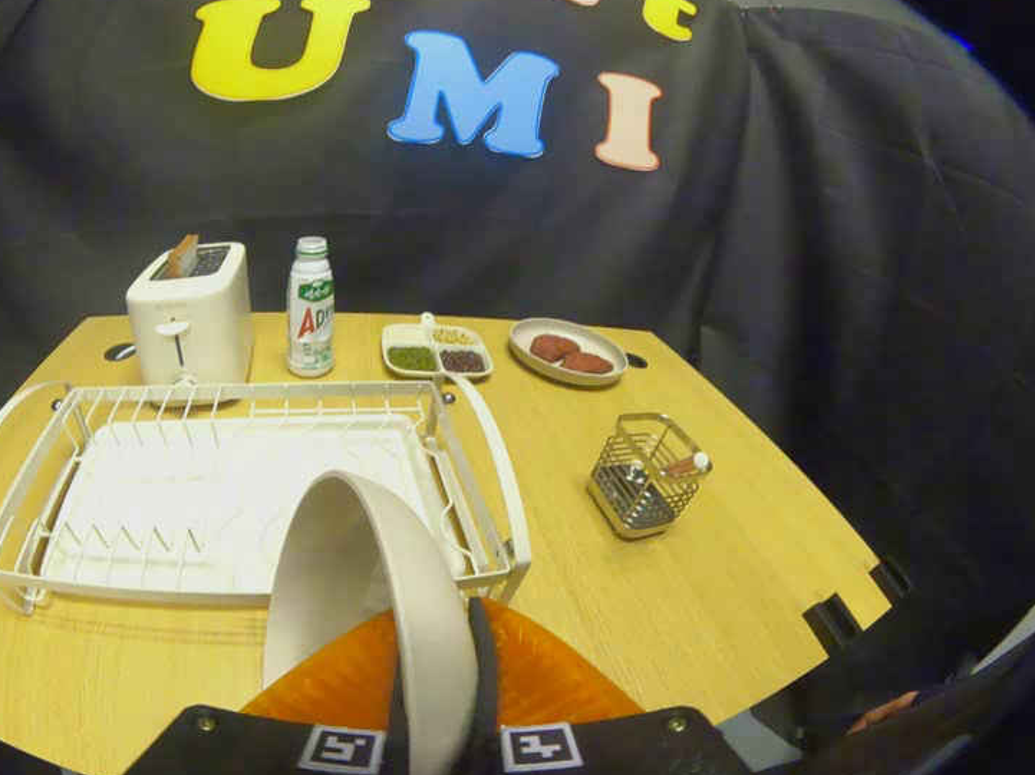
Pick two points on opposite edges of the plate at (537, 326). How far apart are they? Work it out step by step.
True span ≈ 20.0 cm
Opposite edges: (509, 333), (624, 371)
Span in pixels = √((624 − 509)² + (371 − 333)²) = 121 px
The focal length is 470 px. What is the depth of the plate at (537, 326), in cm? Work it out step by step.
Depth = focal length × true span / span in pixels = 470 × 20.0 / 121 = 77.7 cm
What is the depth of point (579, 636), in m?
0.320
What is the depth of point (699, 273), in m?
1.037
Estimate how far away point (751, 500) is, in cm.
48.4
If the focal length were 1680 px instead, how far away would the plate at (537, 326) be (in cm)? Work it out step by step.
Depth = focal length × true span / span in pixels = 1680 × 20.0 / 121 = 277.7 cm
